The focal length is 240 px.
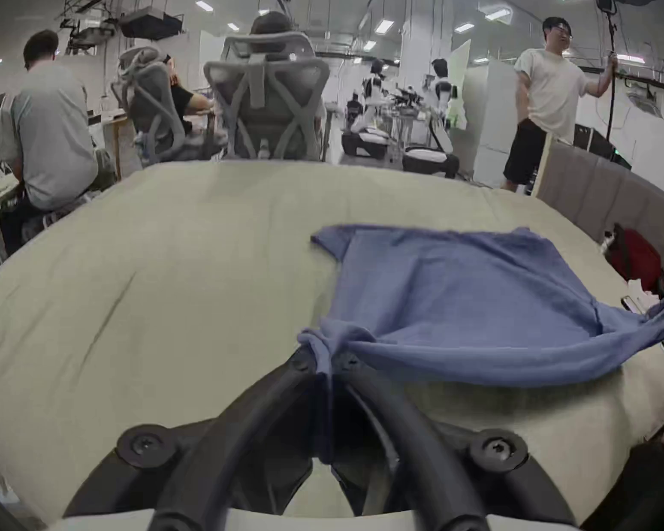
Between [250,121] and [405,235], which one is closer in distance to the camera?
[405,235]

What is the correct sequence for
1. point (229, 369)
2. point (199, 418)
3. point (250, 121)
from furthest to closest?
point (250, 121), point (229, 369), point (199, 418)

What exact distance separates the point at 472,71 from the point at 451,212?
340.9 cm

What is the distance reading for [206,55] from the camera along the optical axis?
3875 millimetres

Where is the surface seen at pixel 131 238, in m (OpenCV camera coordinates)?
(-0.409, -0.047, 0.386)

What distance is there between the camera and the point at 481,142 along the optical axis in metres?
2.43

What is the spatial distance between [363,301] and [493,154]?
3334mm

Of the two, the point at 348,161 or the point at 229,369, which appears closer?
the point at 229,369

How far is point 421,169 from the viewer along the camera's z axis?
2631mm

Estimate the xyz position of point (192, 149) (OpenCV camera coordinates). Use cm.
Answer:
(-86.8, -70.6, 123.6)

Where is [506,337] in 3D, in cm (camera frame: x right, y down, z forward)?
(21.5, 9.3, 24.7)

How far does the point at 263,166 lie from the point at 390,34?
7.07 metres

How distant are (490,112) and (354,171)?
107.60 inches

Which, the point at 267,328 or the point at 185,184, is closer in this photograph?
the point at 267,328

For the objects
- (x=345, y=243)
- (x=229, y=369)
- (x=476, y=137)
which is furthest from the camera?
(x=476, y=137)

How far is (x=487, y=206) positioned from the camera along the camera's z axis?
2.380ft

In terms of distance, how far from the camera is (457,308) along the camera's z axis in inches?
12.02

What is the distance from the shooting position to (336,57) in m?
4.98

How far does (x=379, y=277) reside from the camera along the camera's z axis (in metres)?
0.34

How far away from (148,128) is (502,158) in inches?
145.26

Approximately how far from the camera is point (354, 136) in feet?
10.51

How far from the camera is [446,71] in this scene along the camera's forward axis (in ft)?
6.68

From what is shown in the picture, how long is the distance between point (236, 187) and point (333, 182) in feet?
0.97
